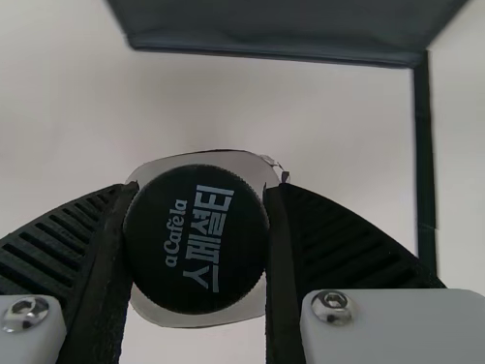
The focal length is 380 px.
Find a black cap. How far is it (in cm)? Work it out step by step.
Pixel: (195, 226)
Endpoints: (190, 166), (203, 313)
Size in the image = √((203 − 190)² + (313 − 166)²) = 148 px
Real size ≈ 3.6 cm
Depth = focal length × real size / size in the image = 380 × 3.6 / 148 = 9.2 cm
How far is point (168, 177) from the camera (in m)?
0.09
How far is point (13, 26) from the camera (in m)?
0.41
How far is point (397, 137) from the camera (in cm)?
35.6
